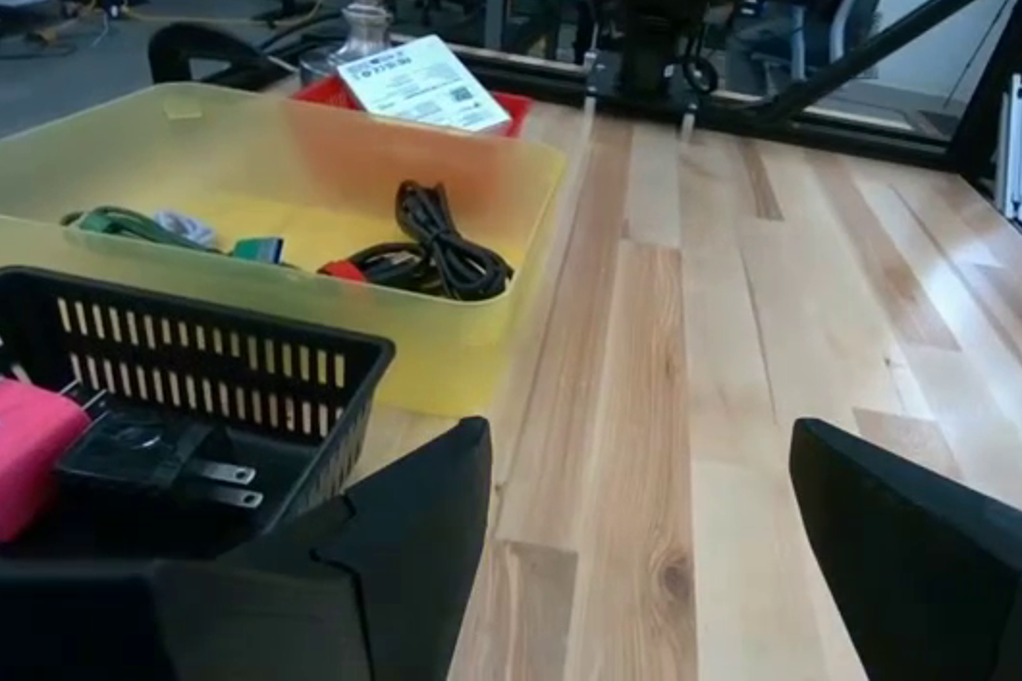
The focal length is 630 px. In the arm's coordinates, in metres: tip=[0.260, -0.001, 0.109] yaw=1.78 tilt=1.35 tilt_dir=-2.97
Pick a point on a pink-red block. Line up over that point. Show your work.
Pink-red block: at (8, 460)
Spot straight below the gripper: below the image
Offset right in the image ~ -0.181 m
Offset up in the image ~ 0.061 m
Image right, in the arm's axes = (cos(yaw), sin(yaw)) = (cos(1.78), sin(1.78)) = (-0.208, 0.978)
Image up, in the arm's axes = (-sin(yaw), cos(yaw)) = (-0.978, -0.208)
Move = offset right * image right + offset up * image up = -0.181 * (-0.208, 0.978) + 0.061 * (-0.978, -0.208) = (-0.022, -0.190) m
Goal = tip + move = (0.260, -0.001) + (-0.022, -0.190) = (0.238, -0.191) m
Length of the move = sqrt((-0.022)**2 + (-0.190)**2) = 0.191 m
Lined up already (within 0.02 m)? 0.191 >= 0.02, so no
